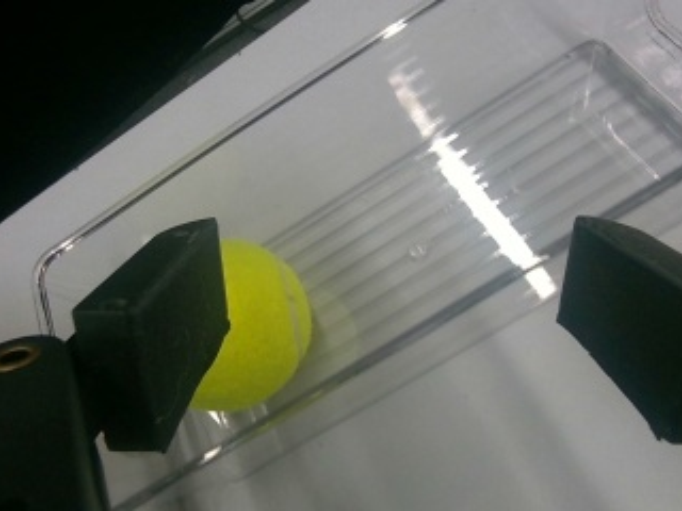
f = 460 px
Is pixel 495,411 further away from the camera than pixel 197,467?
no
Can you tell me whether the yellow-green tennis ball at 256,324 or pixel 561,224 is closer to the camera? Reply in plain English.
The yellow-green tennis ball at 256,324 is nearer.
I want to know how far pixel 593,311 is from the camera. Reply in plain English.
Estimated at 8.7 centimetres.
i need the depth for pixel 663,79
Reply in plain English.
About 19.8 centimetres.
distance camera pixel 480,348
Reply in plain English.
Maybe 18.9 centimetres.
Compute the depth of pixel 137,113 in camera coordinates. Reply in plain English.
118.0 centimetres.
